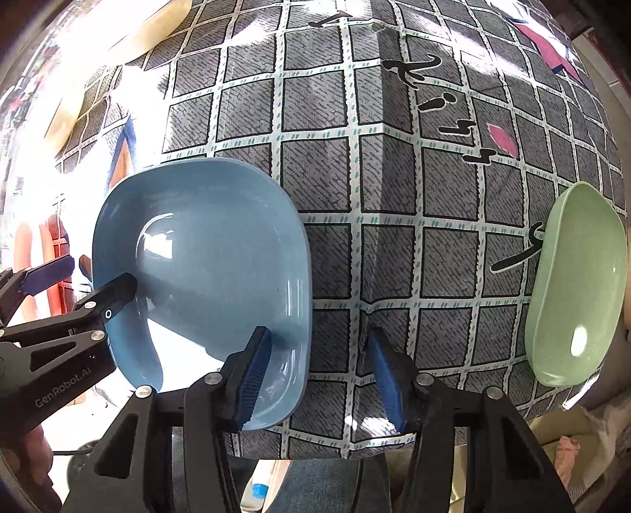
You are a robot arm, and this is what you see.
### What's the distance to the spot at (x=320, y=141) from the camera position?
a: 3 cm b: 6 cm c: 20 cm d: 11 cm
d

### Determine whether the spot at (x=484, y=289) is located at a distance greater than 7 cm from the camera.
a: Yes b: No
a

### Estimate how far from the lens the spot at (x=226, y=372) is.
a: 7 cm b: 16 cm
a

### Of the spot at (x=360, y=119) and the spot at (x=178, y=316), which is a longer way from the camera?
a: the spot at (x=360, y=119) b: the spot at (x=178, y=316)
b

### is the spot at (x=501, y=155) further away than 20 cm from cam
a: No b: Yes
a

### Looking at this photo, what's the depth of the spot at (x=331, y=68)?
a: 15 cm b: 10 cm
b

